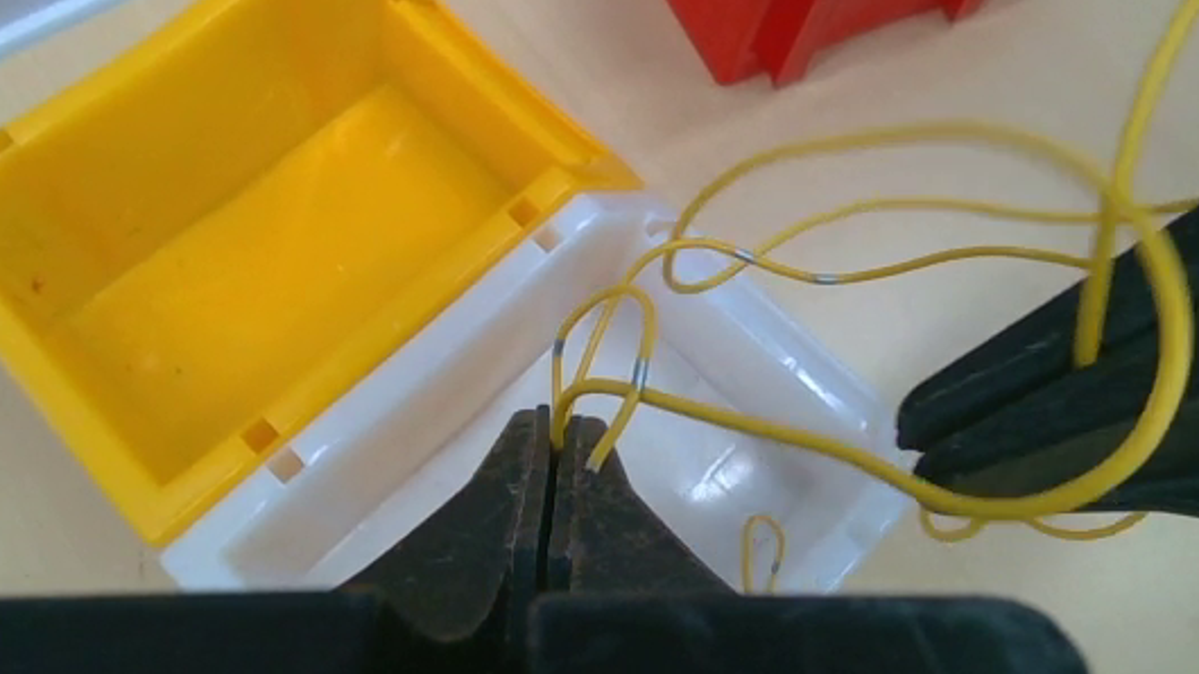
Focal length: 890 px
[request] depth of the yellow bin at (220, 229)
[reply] 31.0 centimetres
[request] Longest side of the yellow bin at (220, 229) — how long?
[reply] 17.3 centimetres
